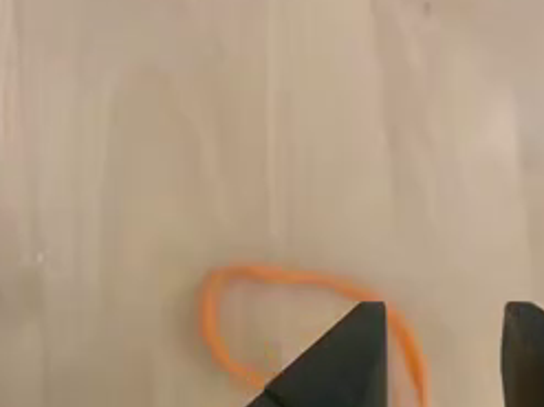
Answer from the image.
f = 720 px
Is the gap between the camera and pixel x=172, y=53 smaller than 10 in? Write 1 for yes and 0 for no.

1

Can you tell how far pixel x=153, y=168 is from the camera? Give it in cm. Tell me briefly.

The estimated depth of pixel x=153, y=168 from the camera is 18.2 cm.

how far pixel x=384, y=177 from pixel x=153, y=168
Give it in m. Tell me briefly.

Pixel x=384, y=177 and pixel x=153, y=168 sit about 0.064 m from each other.

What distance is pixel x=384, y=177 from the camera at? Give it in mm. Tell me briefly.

The distance from the camera to pixel x=384, y=177 is 203 mm.

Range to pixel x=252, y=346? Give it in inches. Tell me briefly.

The camera is separated from pixel x=252, y=346 by 7.3 in.

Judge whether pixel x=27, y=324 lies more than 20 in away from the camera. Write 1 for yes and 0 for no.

0

